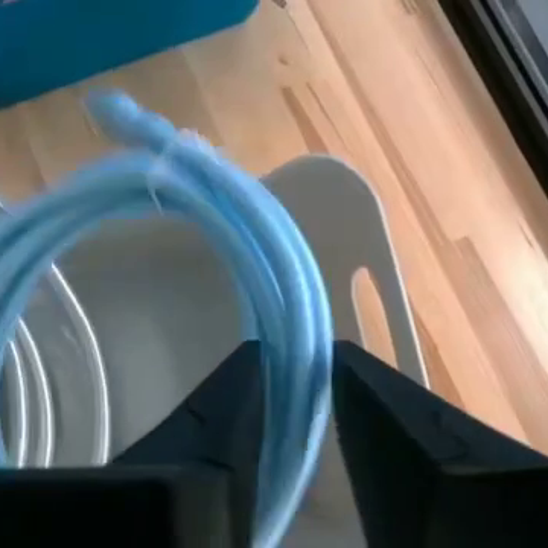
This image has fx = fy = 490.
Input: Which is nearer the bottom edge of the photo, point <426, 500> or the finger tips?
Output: point <426, 500>
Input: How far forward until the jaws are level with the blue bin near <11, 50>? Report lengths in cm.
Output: 12.0
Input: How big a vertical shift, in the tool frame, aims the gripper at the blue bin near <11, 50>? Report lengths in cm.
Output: 7.1 up
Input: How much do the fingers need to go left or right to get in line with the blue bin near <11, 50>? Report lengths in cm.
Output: 10.9 to the left
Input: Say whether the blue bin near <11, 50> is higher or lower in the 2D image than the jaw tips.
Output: higher
